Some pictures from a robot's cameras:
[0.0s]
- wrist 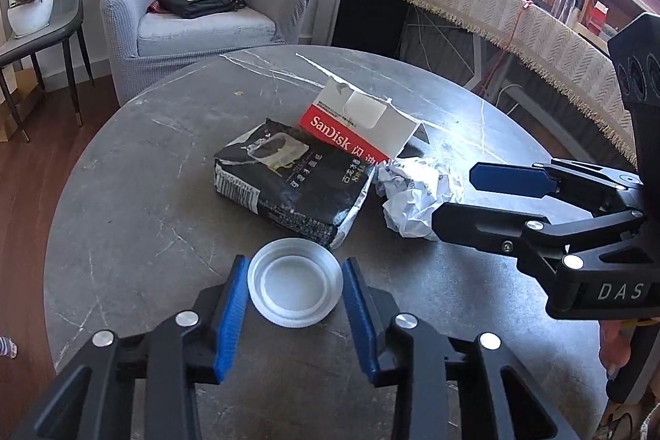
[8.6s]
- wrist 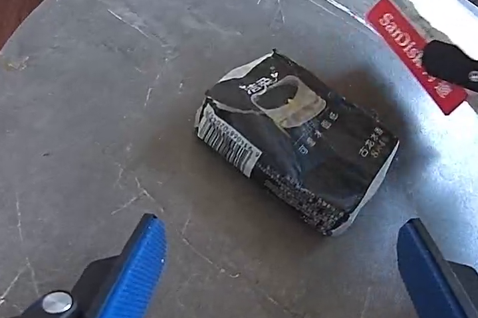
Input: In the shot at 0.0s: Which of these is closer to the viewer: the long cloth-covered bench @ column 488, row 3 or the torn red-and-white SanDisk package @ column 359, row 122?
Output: The torn red-and-white SanDisk package
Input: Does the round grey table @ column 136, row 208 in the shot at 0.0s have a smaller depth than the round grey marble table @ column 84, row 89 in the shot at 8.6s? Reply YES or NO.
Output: YES
